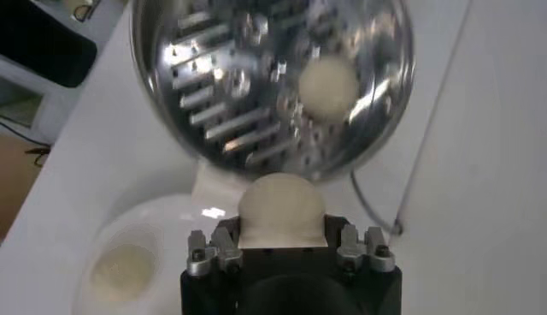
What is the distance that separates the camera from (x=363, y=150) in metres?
0.299

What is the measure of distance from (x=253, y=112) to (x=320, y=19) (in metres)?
0.151

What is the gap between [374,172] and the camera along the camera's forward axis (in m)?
0.533

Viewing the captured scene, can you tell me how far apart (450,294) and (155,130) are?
631 millimetres

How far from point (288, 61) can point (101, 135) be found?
0.319 metres

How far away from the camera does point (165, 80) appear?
320 millimetres

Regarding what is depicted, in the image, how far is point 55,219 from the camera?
16.78 inches

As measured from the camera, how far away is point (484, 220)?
57.2cm

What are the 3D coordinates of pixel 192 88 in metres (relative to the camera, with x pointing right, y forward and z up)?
(-0.097, 0.331, 0.087)

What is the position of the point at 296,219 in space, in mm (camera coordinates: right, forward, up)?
(16, 222, -45)

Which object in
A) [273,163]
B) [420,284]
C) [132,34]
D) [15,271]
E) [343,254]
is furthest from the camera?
[420,284]

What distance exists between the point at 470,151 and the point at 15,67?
49.87 inches

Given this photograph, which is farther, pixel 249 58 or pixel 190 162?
pixel 190 162

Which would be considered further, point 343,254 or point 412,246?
point 412,246

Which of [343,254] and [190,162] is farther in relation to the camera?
[190,162]

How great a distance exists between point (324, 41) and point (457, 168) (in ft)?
1.336

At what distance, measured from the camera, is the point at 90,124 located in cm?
44.3

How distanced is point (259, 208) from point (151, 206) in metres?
0.272

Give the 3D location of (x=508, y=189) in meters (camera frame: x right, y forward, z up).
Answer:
(0.491, 0.588, -0.057)

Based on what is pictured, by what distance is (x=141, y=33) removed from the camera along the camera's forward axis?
262mm

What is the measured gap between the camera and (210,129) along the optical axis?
33.3cm

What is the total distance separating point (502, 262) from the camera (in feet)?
1.884

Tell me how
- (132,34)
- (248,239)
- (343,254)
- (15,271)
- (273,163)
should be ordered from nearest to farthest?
1. (343,254)
2. (248,239)
3. (132,34)
4. (273,163)
5. (15,271)
